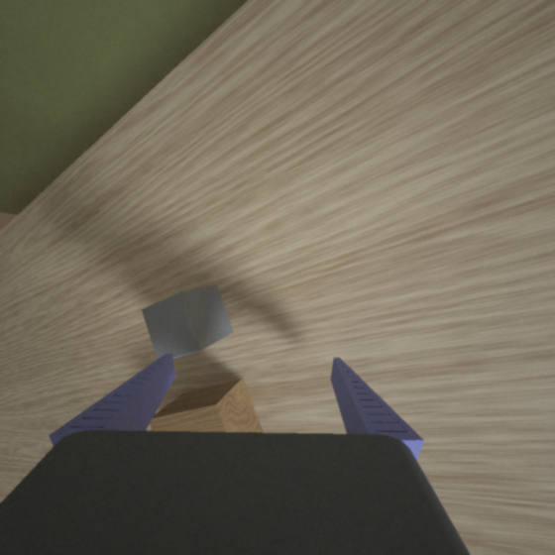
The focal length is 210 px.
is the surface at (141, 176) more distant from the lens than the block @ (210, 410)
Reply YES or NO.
YES
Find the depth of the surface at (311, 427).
Looks like 15.4 centimetres.
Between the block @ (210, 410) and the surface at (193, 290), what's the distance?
8.3 centimetres or so.
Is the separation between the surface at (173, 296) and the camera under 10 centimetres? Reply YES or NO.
NO
